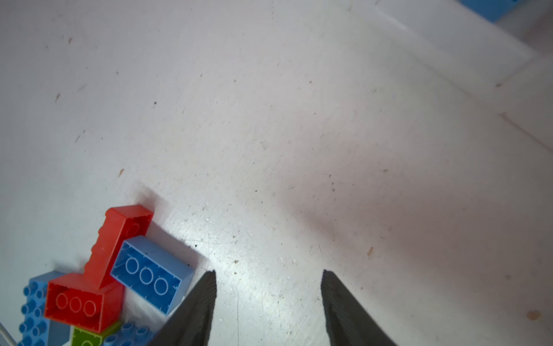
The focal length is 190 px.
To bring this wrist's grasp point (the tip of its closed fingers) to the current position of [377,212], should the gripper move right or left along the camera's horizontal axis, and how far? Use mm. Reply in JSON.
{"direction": "right", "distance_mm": 91}

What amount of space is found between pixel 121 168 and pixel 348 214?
226 mm

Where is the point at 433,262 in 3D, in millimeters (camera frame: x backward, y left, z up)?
(-147, -128, -65)

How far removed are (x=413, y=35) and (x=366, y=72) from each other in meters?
0.039

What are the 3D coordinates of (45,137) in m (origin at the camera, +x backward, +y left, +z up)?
(-0.223, 0.254, 0.037)

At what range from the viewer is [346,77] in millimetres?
167

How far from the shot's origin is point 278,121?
0.576 feet

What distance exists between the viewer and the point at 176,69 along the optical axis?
0.198 meters

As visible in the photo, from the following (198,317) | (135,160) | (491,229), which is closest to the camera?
(198,317)

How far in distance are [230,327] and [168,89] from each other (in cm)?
22.1

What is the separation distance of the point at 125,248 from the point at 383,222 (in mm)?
223

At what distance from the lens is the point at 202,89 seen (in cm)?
19.1

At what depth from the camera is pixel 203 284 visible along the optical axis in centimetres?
8.1

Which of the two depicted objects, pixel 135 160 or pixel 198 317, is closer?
pixel 198 317

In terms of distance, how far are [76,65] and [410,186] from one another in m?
0.362

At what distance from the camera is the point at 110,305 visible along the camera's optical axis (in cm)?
17.7

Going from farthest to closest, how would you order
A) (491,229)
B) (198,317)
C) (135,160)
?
(135,160) > (491,229) > (198,317)

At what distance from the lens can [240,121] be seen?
182mm

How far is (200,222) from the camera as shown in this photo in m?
0.183

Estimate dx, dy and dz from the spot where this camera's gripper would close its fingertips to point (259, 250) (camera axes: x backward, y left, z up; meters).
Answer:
(-0.077, 0.005, -0.015)

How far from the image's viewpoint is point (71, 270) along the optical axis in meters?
0.206

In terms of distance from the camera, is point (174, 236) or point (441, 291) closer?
point (441, 291)

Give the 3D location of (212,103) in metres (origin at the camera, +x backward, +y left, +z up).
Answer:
(-0.188, 0.052, 0.062)

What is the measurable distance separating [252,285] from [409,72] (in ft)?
0.703

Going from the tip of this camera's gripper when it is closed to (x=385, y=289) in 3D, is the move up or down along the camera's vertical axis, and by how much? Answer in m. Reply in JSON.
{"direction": "down", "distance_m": 0.036}

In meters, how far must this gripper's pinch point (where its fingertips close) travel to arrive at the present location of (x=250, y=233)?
0.080
